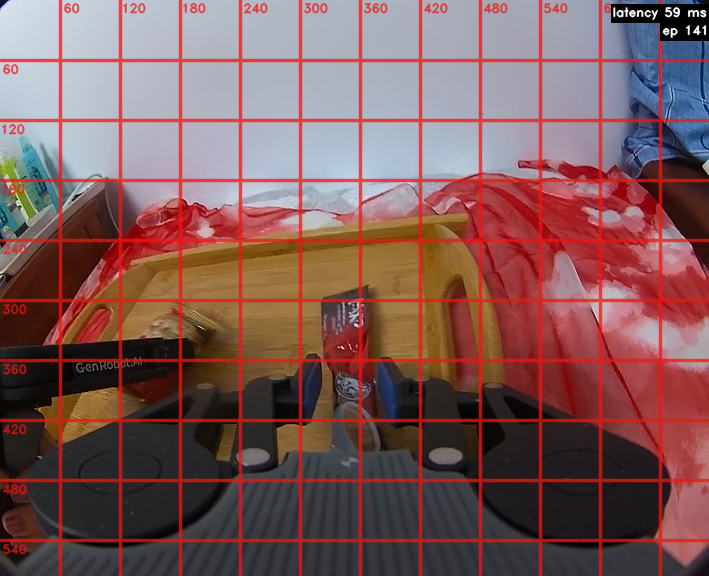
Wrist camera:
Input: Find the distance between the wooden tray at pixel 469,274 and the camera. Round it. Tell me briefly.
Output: That's 0.19m.
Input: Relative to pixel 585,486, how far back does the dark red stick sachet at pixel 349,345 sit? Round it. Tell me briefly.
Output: The dark red stick sachet at pixel 349,345 is farther by 0.15m.
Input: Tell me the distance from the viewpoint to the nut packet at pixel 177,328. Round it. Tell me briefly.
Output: Approximately 0.21m.
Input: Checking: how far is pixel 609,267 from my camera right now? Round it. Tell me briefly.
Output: Looks like 0.22m.
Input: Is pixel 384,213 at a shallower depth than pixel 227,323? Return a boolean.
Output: false
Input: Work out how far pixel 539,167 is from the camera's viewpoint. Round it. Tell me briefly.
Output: Depth: 0.41m.
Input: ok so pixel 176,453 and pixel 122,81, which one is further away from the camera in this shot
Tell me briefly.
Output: Pixel 122,81 is more distant.
